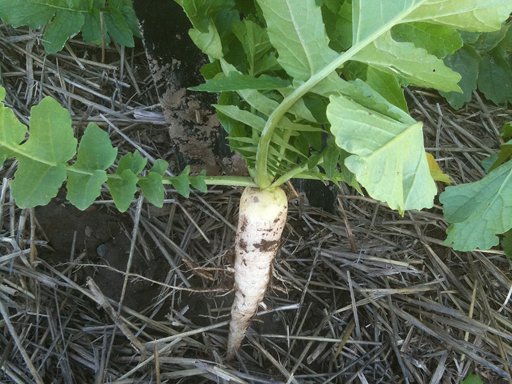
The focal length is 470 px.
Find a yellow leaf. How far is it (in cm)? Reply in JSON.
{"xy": [437, 171], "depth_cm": 45.3}
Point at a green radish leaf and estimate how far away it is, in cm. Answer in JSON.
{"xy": [383, 155], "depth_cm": 34.7}
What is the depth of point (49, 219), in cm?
59.7
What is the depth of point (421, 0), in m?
0.35
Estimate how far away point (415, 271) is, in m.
0.63
